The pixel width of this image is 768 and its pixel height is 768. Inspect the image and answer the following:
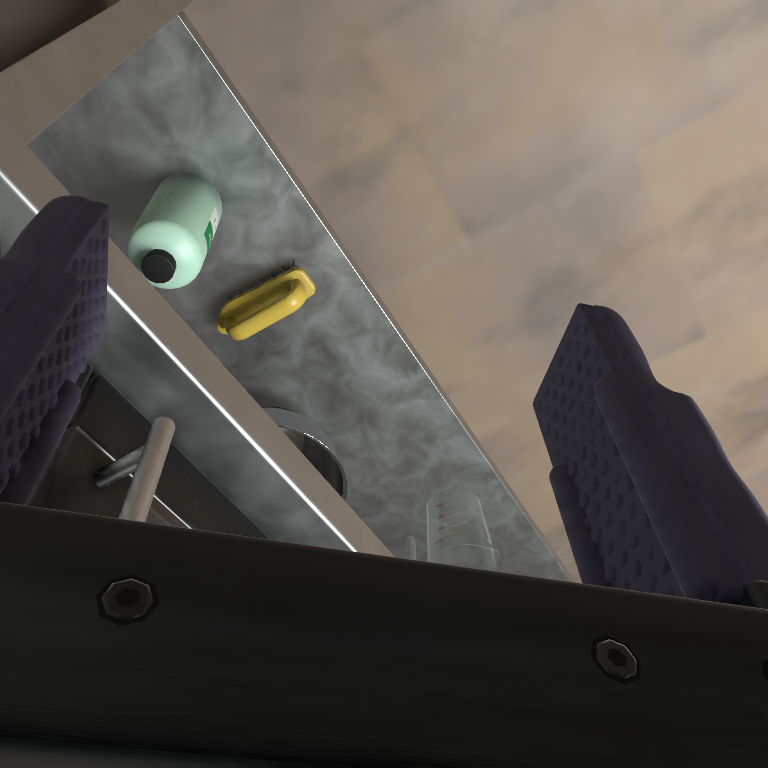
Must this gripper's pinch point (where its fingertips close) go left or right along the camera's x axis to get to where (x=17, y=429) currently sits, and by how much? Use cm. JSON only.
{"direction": "left", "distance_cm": 4.5}

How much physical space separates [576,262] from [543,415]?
1312 mm

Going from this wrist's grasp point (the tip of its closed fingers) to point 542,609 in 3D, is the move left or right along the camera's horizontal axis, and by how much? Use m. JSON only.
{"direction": "right", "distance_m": 0.024}

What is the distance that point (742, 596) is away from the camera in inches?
3.65

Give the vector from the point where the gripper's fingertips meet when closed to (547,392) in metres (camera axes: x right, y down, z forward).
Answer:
(0.045, 0.017, 0.007)

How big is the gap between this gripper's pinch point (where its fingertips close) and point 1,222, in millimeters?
304

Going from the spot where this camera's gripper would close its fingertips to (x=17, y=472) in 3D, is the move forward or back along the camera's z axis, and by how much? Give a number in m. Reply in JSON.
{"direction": "back", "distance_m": 0.045}

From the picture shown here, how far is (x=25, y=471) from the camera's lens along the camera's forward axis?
0.109 m

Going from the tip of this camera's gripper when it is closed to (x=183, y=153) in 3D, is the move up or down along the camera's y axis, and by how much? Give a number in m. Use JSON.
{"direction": "up", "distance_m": 0.290}

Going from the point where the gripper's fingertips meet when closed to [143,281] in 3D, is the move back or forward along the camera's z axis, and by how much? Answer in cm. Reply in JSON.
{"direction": "forward", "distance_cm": 28.4}

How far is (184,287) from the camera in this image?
1.073 metres

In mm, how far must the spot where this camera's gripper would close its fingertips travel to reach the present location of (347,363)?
1011

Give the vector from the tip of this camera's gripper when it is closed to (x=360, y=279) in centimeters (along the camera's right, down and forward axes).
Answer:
(-2.6, -14.0, 92.2)

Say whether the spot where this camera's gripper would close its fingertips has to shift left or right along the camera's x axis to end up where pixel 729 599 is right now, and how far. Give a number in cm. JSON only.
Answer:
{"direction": "right", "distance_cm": 5.3}

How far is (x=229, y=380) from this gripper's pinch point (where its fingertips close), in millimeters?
339

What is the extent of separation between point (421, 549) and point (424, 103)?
82.4 centimetres

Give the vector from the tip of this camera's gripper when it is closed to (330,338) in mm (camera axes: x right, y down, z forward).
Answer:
(-75, -56, 980)

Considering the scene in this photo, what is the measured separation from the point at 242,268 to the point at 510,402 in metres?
0.757

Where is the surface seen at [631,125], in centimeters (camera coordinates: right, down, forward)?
(42.8, -44.7, 125.2)

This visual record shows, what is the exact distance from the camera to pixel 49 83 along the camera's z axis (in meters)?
0.503
